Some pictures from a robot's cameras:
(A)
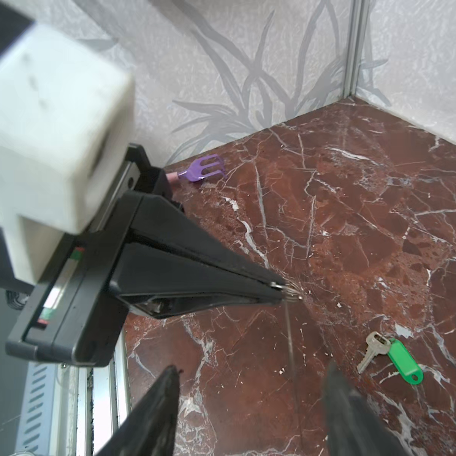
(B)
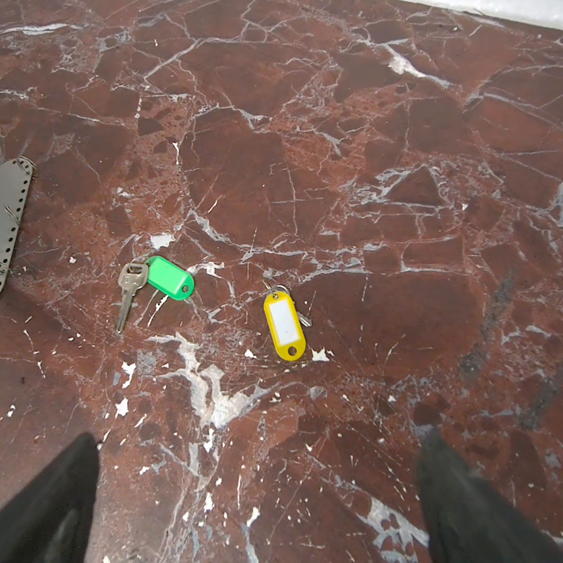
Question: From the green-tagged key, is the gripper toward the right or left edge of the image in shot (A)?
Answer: left

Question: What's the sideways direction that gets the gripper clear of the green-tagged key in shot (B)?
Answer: right

